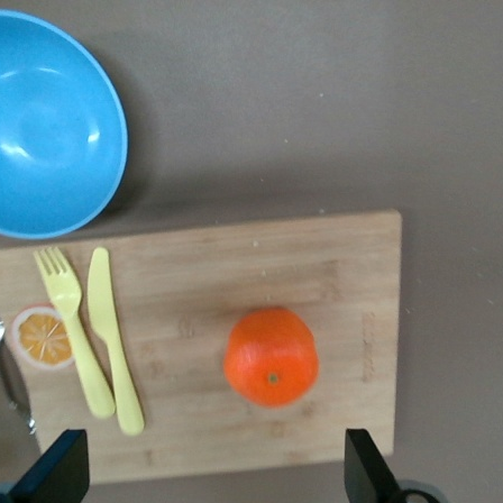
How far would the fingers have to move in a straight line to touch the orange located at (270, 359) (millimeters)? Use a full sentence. Measured at the fingertips, my distance to the orange located at (270, 359) is 148 millimeters.
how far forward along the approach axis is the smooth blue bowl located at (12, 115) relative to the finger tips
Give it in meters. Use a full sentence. Along the tool axis, the smooth blue bowl located at (12, 115) sits beyond the tool tip by 0.149 meters.
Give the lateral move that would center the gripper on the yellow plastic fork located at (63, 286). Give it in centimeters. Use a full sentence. The TCP must translate sideways to align with the yellow plastic fork located at (63, 286), by 13.2 centimeters left.
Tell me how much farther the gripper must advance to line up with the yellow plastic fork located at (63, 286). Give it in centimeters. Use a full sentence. To be level with the yellow plastic fork located at (63, 286), the gripper must still advance 17.8 centimeters.
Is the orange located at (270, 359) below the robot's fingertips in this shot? No.
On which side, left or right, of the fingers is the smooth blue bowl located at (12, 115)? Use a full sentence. The smooth blue bowl located at (12, 115) is positioned to the gripper's left.
